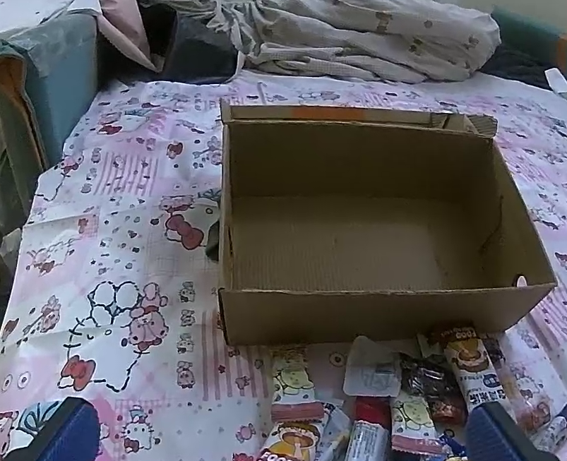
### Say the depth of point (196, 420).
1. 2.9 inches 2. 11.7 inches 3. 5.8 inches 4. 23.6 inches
2

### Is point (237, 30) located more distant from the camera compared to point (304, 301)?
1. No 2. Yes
2

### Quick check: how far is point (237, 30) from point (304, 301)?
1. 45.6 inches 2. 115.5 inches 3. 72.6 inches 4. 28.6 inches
1

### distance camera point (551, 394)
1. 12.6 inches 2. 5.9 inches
1

